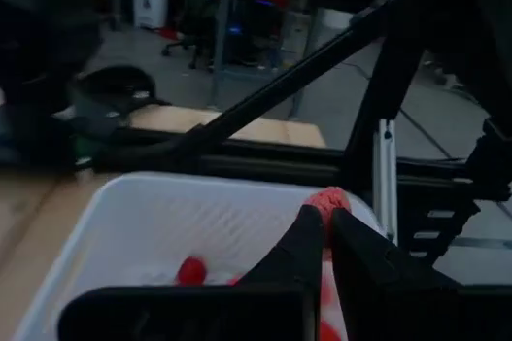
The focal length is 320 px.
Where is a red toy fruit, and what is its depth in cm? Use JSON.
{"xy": [191, 272], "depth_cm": 25.2}
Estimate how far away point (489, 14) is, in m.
0.14
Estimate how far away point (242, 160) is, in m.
0.41
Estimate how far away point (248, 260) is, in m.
0.28
